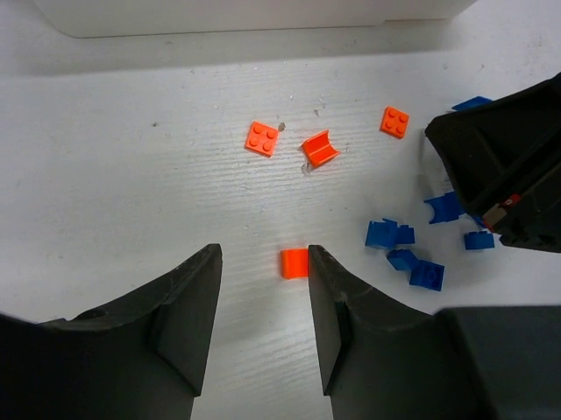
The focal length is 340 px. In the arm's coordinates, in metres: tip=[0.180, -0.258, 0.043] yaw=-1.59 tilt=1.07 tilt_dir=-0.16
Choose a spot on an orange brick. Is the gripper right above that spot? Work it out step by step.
Orange brick: pixel (294, 258)
Going straight down, the gripper lands at: (254, 256)
Offset right in the image ≈ 0.022 m
Offset up in the image ≈ -0.002 m
Image right, in the arm's axes = (cos(yaw), sin(yaw)) = (cos(-1.59), sin(-1.59)) = (-0.019, -1.000)
Image up, in the arm's axes = (-sin(yaw), cos(yaw)) = (1.000, -0.019)
Move = offset right × image right + offset up × image up = 0.022 × (-0.019, -1.000) + (-0.002) × (1.000, -0.019) = (-0.002, -0.022) m
Target = tip + move = (0.180, -0.258) + (-0.002, -0.022) = (0.178, -0.280) m
Length of the move = √((-0.002)² + (-0.022)²) = 0.022 m
Lined up (within 0.02 m)? 0.022 ≥ 0.02, so no
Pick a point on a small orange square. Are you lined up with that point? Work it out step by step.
Small orange square: pixel (396, 120)
Going straight down, the gripper lands at: (254, 256)
Offset right in the image ≈ 0.090 m
Offset up in the image ≈ 0.087 m
Image right, in the arm's axes = (cos(yaw), sin(yaw)) = (cos(-1.59), sin(-1.59)) = (-0.019, -1.000)
Image up, in the arm's axes = (-sin(yaw), cos(yaw)) = (1.000, -0.019)
Move = offset right × image right + offset up × image up = 0.090 × (-0.019, -1.000) + 0.087 × (1.000, -0.019) = (0.085, -0.092) m
Target = tip + move = (0.180, -0.258) + (0.085, -0.092) = (0.265, -0.350) m
Length of the move = √(0.085² + (-0.092)²) = 0.125 m
Lined up (within 0.02 m)? 0.125 ≥ 0.02, so no
